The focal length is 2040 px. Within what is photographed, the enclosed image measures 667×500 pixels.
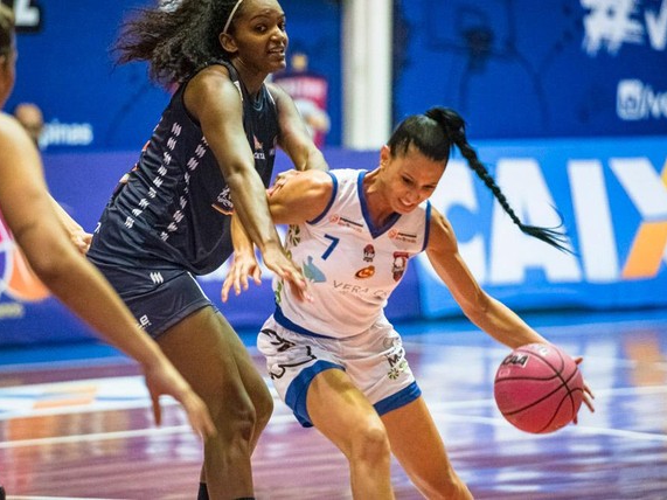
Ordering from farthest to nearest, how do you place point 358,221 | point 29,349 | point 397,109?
point 397,109 > point 29,349 > point 358,221

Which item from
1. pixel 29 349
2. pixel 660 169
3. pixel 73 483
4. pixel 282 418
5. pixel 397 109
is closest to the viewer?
pixel 73 483

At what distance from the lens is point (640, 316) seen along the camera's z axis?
21001 mm

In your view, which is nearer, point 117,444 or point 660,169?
point 117,444

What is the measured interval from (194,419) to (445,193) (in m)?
15.0

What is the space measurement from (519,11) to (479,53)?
82cm

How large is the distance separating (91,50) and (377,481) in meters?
16.0

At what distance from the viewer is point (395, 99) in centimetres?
2509

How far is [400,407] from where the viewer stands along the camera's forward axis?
26.0ft

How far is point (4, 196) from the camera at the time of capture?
475 centimetres

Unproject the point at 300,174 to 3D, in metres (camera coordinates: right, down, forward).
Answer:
(-0.13, -0.30, 7.98)

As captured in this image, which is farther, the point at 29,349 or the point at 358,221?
the point at 29,349

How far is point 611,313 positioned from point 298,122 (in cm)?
1305

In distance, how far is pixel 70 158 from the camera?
1747 centimetres

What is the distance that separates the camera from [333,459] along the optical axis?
1159cm

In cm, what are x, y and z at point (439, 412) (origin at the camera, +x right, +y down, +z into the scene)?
(70, 108, 1348)

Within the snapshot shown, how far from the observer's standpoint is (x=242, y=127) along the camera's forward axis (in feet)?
24.9

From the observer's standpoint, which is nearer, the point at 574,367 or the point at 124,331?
the point at 124,331

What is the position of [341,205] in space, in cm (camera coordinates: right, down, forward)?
(3, -18, 798)

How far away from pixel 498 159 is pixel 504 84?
650cm

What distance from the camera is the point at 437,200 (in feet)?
64.3

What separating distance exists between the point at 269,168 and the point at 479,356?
894cm

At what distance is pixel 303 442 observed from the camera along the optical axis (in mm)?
12392
